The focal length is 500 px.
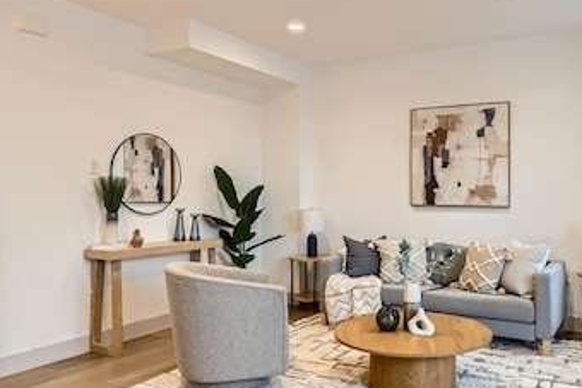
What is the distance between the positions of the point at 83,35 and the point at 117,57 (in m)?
0.33

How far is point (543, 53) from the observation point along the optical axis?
14.7 ft

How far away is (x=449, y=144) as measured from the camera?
498 centimetres

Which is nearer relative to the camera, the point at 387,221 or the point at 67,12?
the point at 67,12

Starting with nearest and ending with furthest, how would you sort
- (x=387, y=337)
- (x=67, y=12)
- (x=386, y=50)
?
(x=387, y=337) → (x=67, y=12) → (x=386, y=50)

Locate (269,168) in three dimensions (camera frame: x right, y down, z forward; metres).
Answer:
(-0.22, -0.31, 6.12)

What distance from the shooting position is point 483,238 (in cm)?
478

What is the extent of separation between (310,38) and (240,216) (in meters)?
2.05

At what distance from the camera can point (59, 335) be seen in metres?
4.19

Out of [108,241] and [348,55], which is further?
[348,55]

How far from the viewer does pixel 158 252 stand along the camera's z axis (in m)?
4.47

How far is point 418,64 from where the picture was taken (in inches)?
206

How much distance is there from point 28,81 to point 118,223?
4.28 feet

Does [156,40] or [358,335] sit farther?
[156,40]

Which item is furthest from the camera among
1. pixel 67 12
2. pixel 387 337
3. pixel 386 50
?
pixel 386 50

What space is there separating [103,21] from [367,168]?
9.50 feet

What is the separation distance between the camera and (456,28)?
442 cm

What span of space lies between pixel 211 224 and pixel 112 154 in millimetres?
1350

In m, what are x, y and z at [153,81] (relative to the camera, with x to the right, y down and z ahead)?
(-1.24, -1.05, 4.93)

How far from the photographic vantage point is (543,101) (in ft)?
14.7

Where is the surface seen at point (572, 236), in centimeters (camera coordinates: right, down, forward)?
(266, 40, 432)

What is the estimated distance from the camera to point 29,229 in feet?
13.2

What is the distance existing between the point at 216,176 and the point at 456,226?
260 centimetres
